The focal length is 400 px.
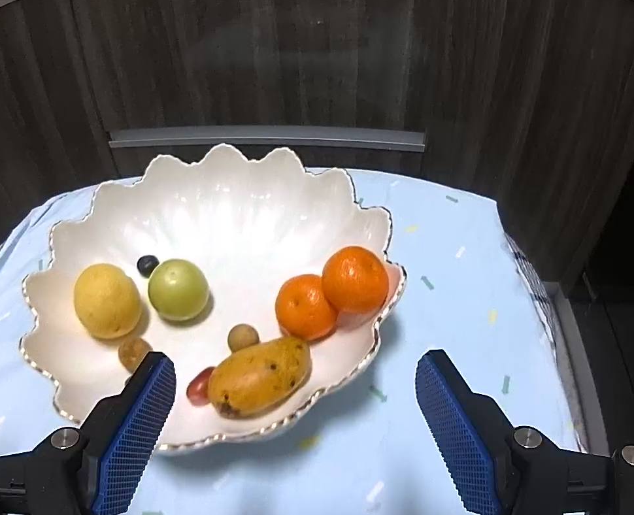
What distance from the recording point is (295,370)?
0.240 metres

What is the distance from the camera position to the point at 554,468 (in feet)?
0.205

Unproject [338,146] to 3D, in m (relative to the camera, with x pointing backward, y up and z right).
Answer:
(-0.653, 0.185, 0.036)

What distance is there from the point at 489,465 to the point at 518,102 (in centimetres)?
64.4

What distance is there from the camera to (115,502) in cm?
6.5

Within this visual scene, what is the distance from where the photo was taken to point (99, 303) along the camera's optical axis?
26.4 centimetres

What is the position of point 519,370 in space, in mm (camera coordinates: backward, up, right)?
(-267, -84, 152)

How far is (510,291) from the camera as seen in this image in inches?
12.49

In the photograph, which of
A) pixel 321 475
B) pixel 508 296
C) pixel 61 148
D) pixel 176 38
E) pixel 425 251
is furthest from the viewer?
pixel 61 148

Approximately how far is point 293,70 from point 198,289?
1.382ft

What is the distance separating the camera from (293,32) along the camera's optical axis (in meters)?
0.528

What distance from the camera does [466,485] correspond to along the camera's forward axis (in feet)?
0.251

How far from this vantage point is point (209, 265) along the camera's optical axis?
350mm

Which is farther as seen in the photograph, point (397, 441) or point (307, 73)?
point (307, 73)

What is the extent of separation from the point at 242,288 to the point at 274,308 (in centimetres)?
3.5

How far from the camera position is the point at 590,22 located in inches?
17.20

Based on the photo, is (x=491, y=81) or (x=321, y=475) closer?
(x=321, y=475)

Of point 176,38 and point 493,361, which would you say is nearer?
point 493,361

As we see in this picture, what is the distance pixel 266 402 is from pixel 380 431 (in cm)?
8.0

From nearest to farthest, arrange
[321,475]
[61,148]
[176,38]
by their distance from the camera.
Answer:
[321,475]
[176,38]
[61,148]

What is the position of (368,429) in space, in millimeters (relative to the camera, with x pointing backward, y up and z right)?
(-250, -114, 35)

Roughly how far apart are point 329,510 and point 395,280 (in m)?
0.152

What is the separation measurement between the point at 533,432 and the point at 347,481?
0.183 meters
